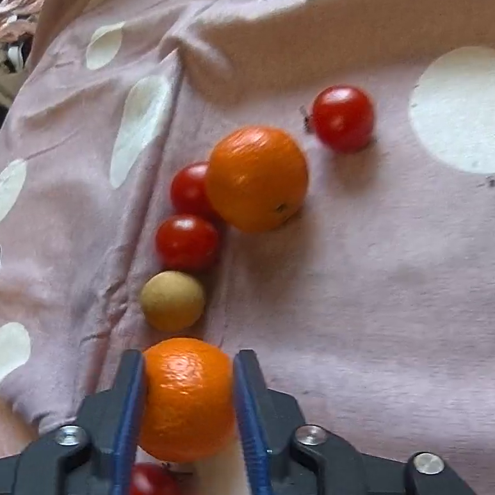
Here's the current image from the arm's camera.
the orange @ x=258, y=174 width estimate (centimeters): 4.0
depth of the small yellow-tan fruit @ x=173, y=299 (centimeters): 15.9
